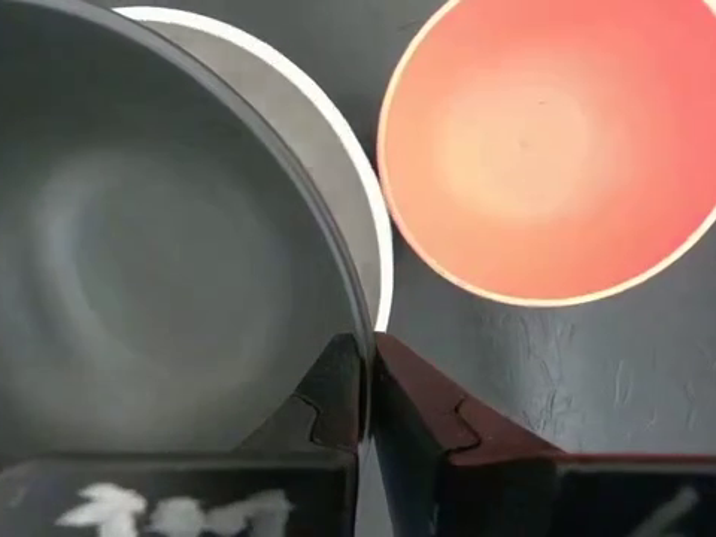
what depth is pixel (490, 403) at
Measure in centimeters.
33.5 cm
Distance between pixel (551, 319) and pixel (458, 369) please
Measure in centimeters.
6.7 cm
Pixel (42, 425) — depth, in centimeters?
14.5 cm
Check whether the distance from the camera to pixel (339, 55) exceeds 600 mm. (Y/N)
N
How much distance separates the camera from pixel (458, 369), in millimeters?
334 mm
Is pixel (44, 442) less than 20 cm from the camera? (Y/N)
Y
